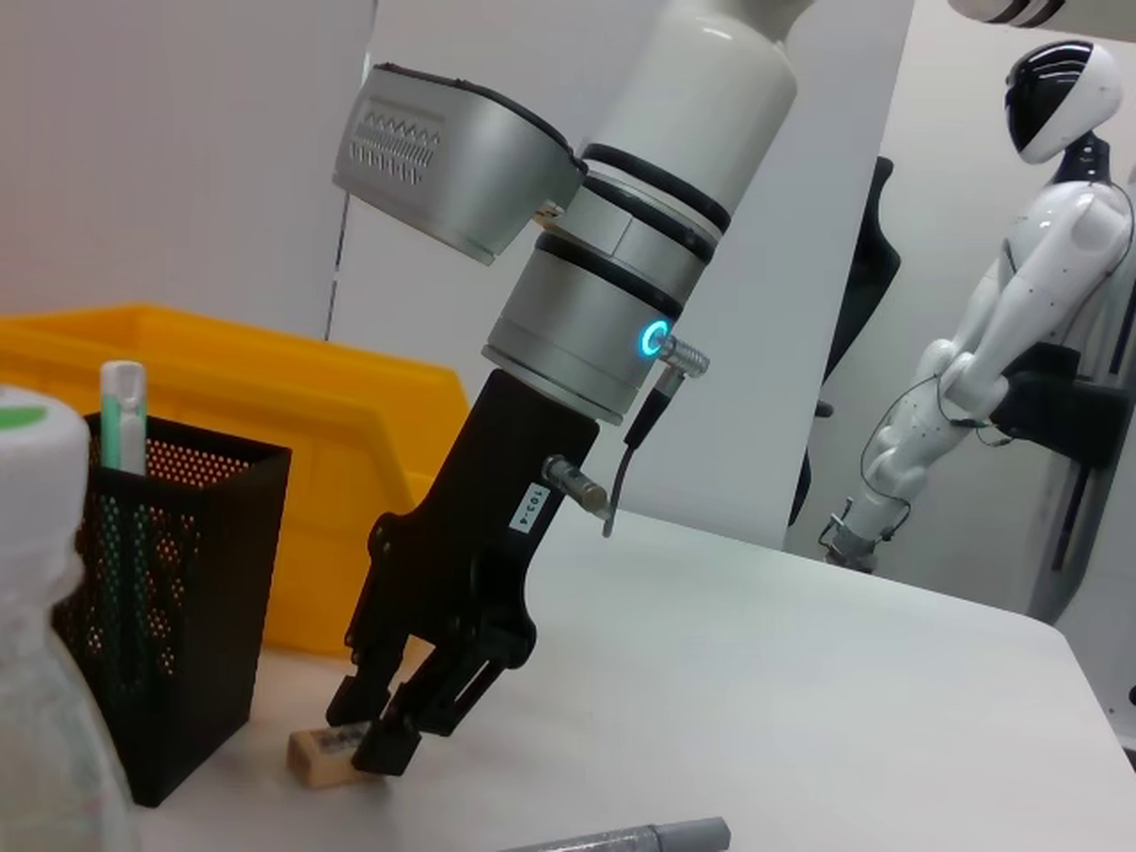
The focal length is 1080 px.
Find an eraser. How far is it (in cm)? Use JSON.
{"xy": [332, 755], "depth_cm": 38.1}
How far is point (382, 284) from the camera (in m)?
0.874
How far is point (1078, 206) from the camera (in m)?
1.716
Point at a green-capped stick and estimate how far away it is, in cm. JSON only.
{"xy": [123, 428], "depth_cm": 38.1}
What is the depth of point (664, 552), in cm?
73.5
